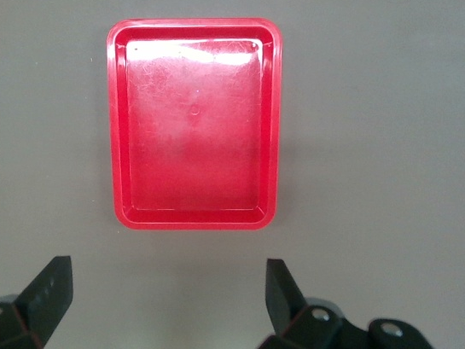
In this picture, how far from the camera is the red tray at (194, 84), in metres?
0.531 m or so.
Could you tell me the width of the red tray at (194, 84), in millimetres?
It measures about 260 mm.
